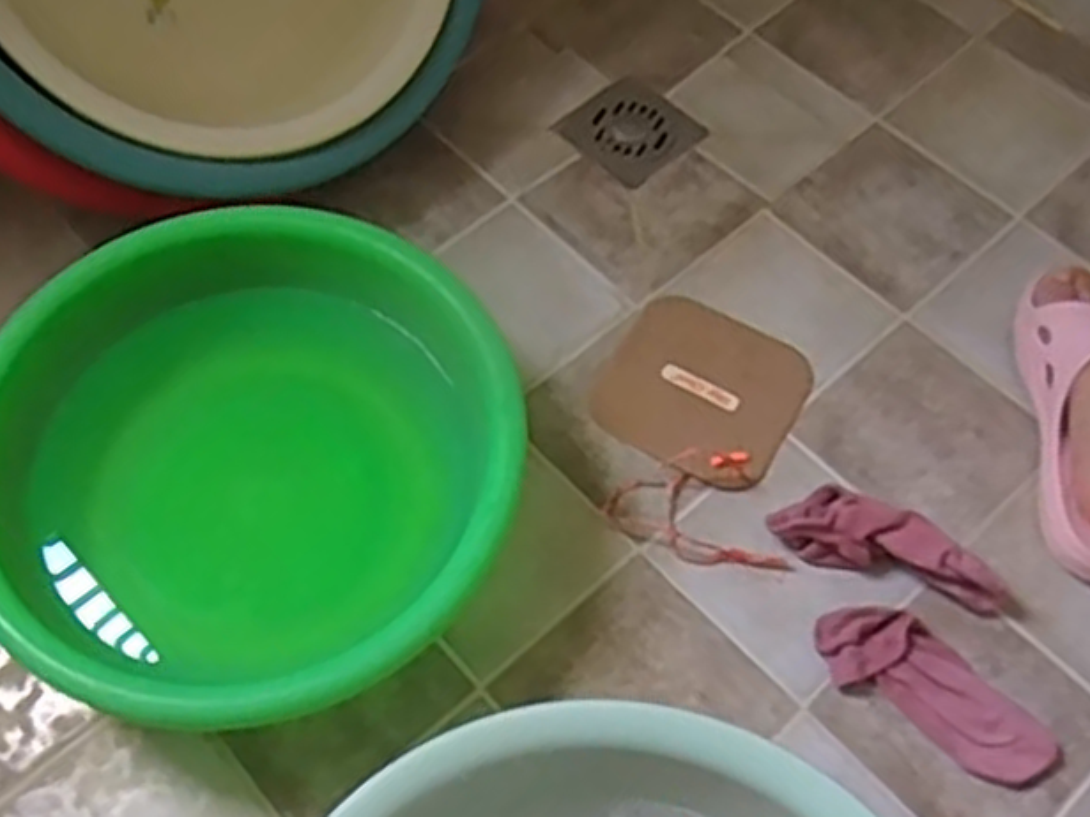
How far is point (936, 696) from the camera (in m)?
0.727
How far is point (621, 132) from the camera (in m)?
1.011
